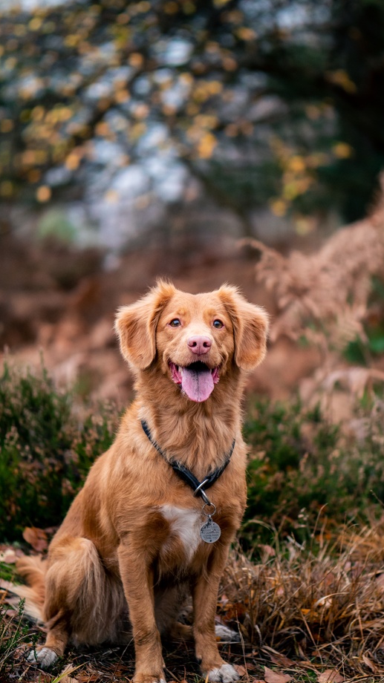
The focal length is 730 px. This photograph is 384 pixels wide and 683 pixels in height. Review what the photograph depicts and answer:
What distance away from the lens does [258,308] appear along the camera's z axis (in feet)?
11.0

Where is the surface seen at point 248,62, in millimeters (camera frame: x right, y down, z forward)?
(680, -3360, 8677)

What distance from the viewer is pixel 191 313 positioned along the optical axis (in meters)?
3.06

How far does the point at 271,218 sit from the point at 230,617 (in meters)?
10.1

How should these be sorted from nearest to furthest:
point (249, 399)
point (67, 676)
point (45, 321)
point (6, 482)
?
point (67, 676) → point (6, 482) → point (249, 399) → point (45, 321)

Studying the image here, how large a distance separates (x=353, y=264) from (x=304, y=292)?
2.29ft

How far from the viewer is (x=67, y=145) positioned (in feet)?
28.1

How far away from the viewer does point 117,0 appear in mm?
8118

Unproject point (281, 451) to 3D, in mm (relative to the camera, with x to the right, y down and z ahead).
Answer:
(579, 711, 4762)

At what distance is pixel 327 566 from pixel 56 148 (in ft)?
21.0

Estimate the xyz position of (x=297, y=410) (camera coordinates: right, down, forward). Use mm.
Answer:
(746, 490, 5171)

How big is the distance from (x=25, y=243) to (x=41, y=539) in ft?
29.8

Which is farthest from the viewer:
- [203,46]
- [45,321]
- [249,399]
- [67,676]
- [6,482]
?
[45,321]

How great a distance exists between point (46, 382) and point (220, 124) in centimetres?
527

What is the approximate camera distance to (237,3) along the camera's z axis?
333 inches

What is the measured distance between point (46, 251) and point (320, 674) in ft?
33.6

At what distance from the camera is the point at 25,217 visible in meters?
10.4

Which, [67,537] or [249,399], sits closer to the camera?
[67,537]

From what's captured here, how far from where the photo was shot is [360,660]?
329 cm

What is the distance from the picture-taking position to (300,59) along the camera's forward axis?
8952 mm

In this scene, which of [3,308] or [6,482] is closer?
[6,482]

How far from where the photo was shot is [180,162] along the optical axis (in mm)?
9645
